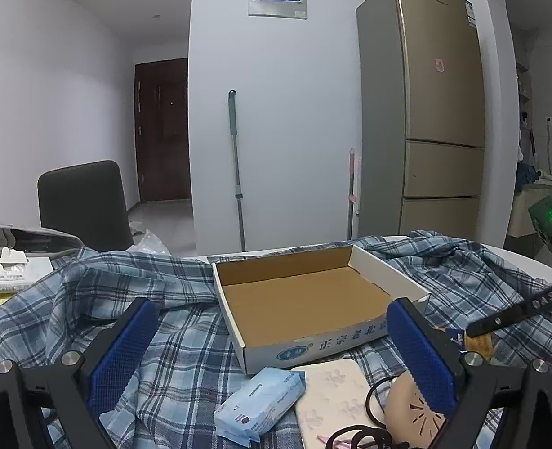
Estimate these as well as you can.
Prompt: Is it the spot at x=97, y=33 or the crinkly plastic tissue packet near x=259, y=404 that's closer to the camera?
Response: crinkly plastic tissue packet near x=259, y=404

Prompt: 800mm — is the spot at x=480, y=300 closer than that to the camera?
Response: yes

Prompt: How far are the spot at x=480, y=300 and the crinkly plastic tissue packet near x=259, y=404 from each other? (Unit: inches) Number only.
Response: 14.4

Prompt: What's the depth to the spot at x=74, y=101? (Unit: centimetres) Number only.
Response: 187.4

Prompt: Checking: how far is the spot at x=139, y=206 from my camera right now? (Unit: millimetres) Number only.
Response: 3758

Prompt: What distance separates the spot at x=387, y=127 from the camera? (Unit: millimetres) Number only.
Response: 1169

